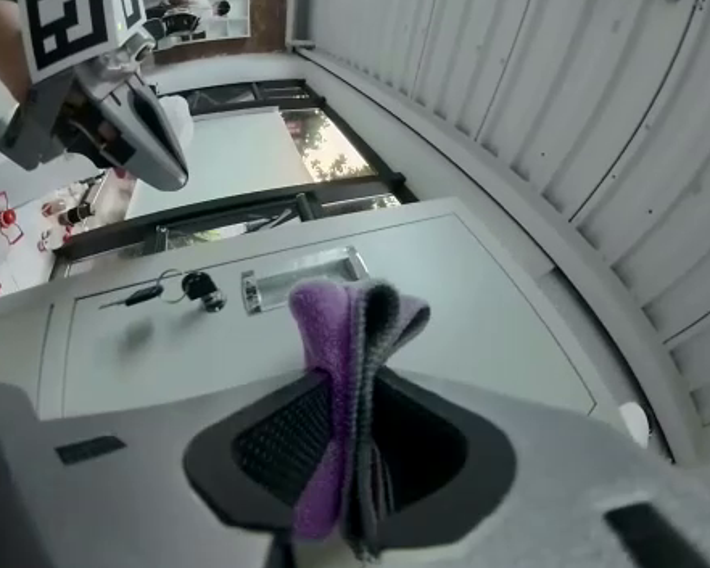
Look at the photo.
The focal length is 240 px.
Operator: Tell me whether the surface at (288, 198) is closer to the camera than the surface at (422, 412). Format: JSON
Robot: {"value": false}
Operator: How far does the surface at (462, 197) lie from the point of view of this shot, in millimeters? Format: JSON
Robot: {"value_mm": 1209}
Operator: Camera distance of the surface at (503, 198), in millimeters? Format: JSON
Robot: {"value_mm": 1036}
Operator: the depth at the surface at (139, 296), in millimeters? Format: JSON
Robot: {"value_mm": 141}
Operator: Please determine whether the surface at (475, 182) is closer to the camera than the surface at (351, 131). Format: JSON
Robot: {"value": true}
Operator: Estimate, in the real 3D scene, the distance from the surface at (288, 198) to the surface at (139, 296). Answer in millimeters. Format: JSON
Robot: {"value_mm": 1244}
